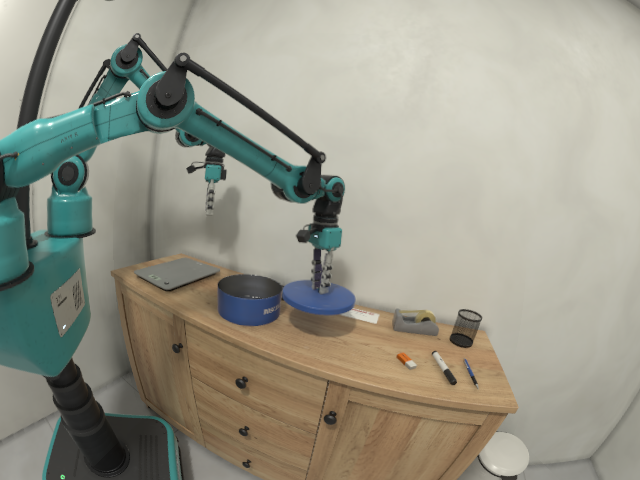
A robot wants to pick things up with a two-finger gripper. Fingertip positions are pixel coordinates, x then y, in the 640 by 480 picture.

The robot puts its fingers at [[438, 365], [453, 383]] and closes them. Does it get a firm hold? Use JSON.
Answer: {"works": false, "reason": "too_narrow"}

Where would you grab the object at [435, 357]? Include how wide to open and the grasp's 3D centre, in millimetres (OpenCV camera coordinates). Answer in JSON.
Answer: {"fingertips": [[433, 368], [458, 380]], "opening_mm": 75, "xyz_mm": [312, 332, 542]}

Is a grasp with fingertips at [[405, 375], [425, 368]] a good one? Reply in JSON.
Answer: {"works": false, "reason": "misses"}

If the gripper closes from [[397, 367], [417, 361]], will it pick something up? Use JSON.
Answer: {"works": true}

